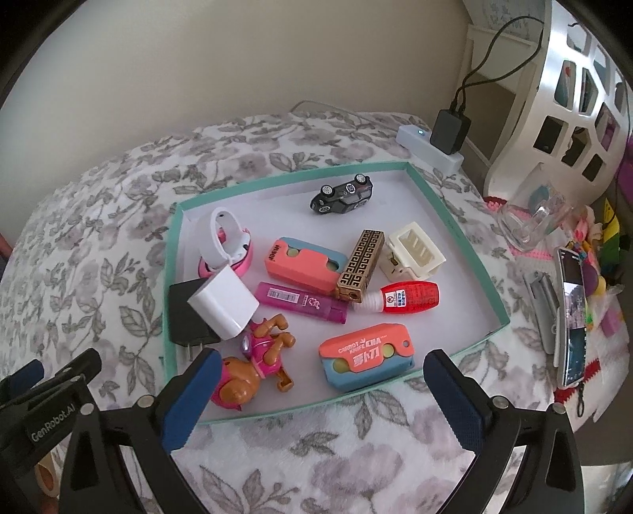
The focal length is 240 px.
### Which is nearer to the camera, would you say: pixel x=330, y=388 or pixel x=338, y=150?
Pixel x=330, y=388.

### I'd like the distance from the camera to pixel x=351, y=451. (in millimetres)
152 mm.

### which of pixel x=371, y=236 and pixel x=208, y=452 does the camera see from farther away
Pixel x=371, y=236.

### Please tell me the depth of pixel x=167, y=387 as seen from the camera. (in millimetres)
71 mm.

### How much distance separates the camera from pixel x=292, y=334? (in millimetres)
198 mm.

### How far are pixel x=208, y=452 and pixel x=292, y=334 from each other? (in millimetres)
129 mm.

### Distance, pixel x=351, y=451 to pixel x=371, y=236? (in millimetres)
188 mm.

